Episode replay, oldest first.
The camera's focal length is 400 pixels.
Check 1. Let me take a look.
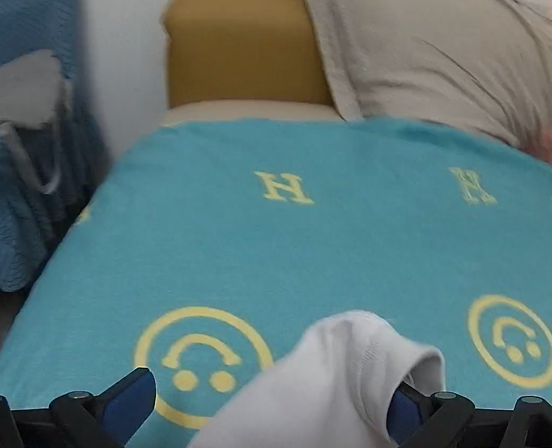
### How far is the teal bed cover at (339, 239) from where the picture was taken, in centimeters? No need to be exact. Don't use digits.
Twenty-seven centimetres.

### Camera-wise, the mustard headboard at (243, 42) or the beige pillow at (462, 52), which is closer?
The beige pillow.

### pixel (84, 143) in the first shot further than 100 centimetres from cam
No.

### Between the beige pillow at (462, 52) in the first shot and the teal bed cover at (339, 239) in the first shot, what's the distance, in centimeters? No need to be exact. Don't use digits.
Thirty-five centimetres.

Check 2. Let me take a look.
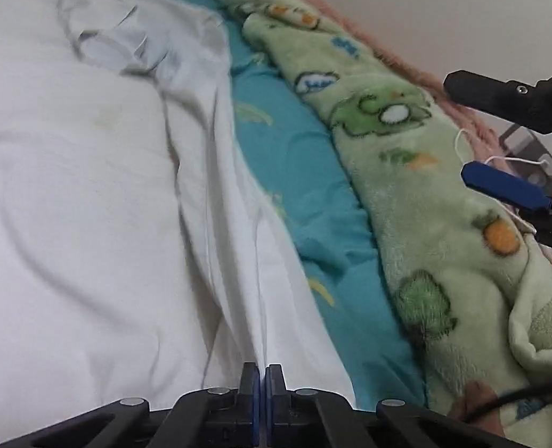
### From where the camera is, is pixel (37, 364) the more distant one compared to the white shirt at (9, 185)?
No.

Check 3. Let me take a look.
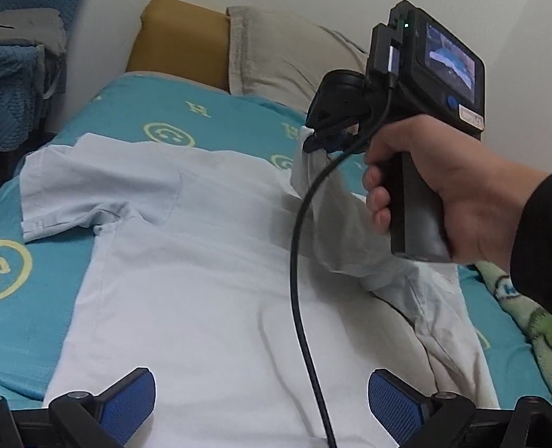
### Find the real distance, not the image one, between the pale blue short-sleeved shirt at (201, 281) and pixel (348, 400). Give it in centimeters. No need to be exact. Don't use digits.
Fourteen centimetres.

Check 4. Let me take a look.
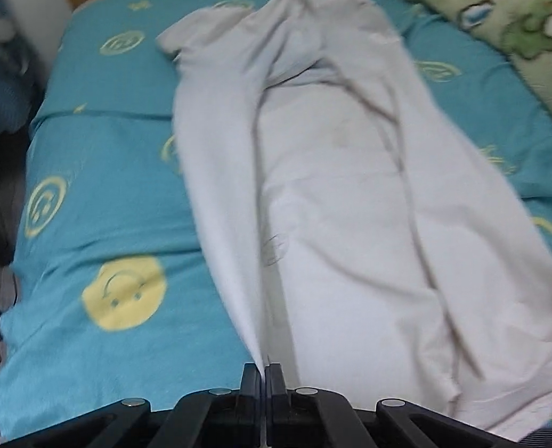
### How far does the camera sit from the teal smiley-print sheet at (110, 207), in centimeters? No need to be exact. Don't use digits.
Thirty-six centimetres.

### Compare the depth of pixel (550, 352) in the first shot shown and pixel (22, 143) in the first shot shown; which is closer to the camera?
Pixel (550, 352) in the first shot shown.

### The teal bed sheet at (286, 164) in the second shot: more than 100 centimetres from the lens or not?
No.

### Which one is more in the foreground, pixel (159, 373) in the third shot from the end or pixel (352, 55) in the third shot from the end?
Pixel (159, 373) in the third shot from the end.

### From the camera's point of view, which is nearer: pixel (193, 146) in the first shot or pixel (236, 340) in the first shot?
Pixel (236, 340) in the first shot.

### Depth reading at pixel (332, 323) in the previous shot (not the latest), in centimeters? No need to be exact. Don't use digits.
Thirty-one centimetres.

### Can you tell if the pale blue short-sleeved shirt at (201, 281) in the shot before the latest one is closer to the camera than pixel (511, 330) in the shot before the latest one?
Yes.

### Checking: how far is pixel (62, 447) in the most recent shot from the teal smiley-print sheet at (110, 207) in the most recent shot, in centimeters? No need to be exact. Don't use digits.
Thirty-two centimetres.

